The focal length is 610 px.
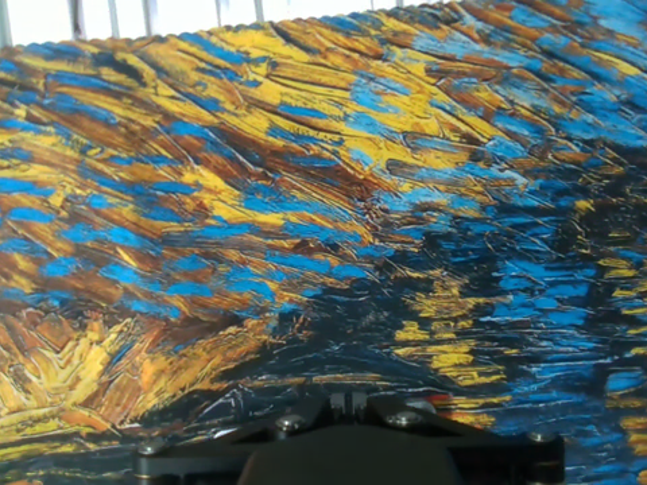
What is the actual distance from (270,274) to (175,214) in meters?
0.060

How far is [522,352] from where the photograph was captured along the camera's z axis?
34.4 cm

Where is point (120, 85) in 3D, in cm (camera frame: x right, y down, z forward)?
(-10.8, -8.4, 33.4)

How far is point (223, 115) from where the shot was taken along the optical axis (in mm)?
335

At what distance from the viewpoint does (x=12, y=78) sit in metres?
0.330

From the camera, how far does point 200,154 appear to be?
1.105 ft

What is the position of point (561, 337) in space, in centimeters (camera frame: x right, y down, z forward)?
(13.7, 5.5, 34.4)

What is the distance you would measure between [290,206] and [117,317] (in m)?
0.111

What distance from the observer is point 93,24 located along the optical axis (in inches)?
13.11

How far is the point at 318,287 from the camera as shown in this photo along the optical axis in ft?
1.121

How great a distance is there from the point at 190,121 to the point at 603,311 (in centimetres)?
25.6

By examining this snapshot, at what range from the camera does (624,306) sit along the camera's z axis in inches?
13.52

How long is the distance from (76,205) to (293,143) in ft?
0.395

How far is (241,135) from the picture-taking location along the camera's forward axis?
0.336 m

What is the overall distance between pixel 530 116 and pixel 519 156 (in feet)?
0.077

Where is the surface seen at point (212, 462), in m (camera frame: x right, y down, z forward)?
(-0.020, 0.040, 0.113)

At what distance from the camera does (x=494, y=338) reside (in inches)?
13.55

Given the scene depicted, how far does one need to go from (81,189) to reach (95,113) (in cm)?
4.1
